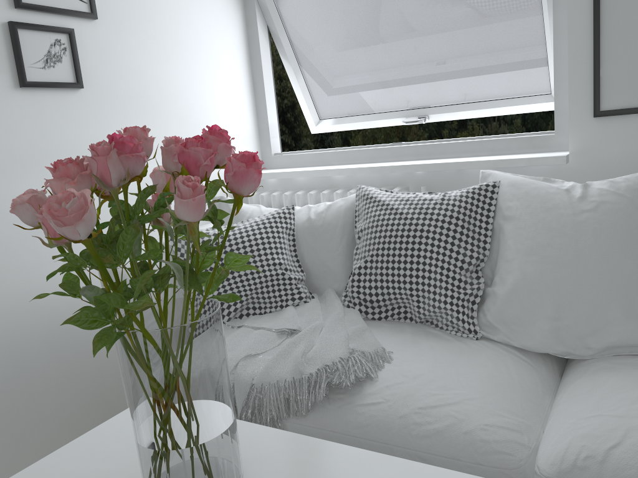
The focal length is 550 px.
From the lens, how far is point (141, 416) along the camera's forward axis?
83 centimetres

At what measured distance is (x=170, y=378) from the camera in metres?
0.81

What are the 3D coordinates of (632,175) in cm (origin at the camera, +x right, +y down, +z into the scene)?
(88, -18, 154)

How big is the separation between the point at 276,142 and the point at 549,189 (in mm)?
1481

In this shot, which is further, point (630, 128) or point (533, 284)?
point (630, 128)

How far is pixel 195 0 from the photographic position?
2350mm

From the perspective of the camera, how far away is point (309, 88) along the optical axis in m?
2.87

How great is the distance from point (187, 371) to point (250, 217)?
48.4 inches

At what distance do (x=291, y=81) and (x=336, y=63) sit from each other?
0.27m

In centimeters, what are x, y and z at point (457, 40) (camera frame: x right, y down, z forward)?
(60, -86, 239)

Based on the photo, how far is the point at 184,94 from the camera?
2298 millimetres

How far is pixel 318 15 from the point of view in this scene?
2.57 m

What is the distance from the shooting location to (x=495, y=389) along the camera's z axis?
1323 mm

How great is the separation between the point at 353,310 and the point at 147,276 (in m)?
1.17

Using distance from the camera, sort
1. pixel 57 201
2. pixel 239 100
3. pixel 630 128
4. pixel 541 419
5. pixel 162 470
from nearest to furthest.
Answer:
1. pixel 57 201
2. pixel 162 470
3. pixel 541 419
4. pixel 630 128
5. pixel 239 100

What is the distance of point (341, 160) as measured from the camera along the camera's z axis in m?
2.53

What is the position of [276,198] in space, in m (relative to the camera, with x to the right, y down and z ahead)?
(-0.18, -0.18, 2.43)

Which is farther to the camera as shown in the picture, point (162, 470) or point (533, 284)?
point (533, 284)

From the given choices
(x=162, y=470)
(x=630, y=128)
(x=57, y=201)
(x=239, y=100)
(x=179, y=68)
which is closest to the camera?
(x=57, y=201)

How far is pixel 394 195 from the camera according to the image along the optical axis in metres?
1.90

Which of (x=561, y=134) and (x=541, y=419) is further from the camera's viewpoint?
(x=561, y=134)

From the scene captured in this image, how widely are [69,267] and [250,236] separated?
1151 mm

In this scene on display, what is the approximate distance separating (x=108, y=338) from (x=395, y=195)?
131 cm
